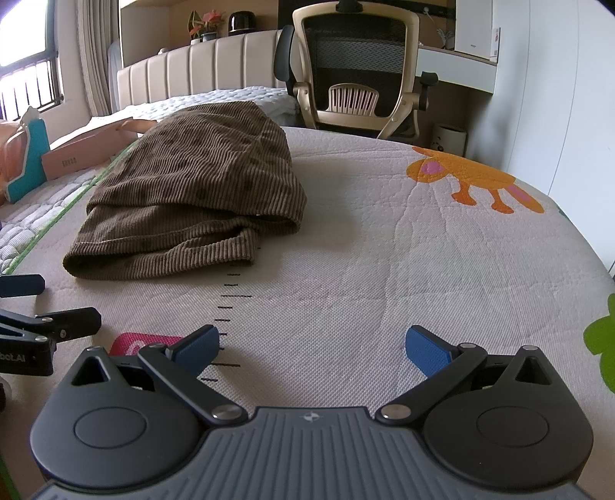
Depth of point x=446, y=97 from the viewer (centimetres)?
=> 143.7 centimetres
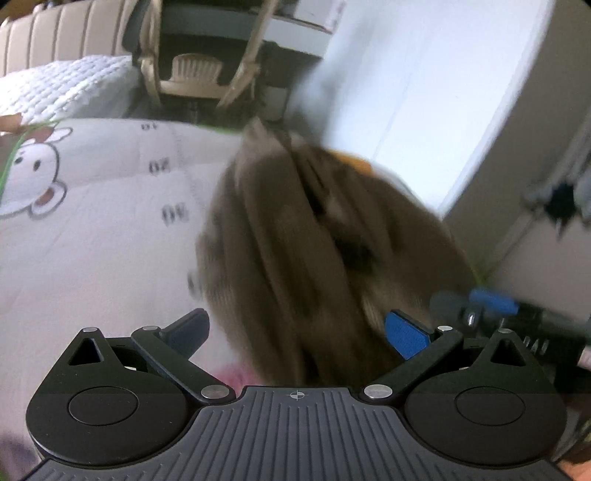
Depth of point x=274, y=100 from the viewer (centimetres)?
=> 169.3 centimetres
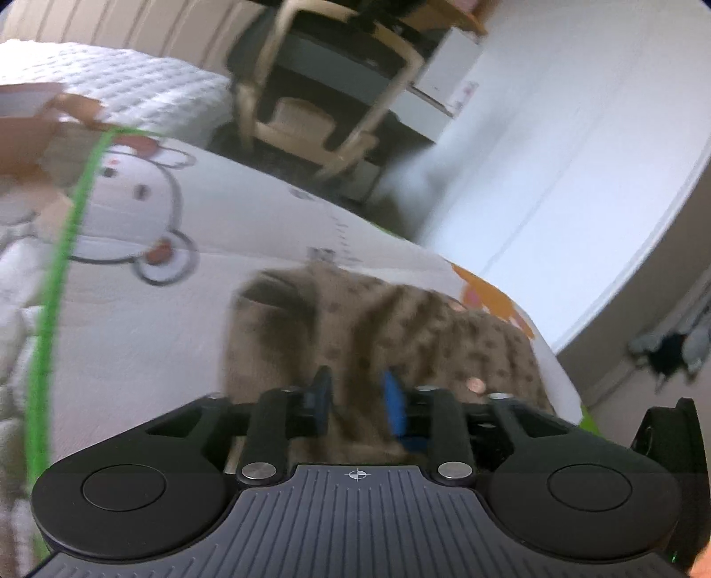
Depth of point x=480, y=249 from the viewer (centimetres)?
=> 108.0 centimetres
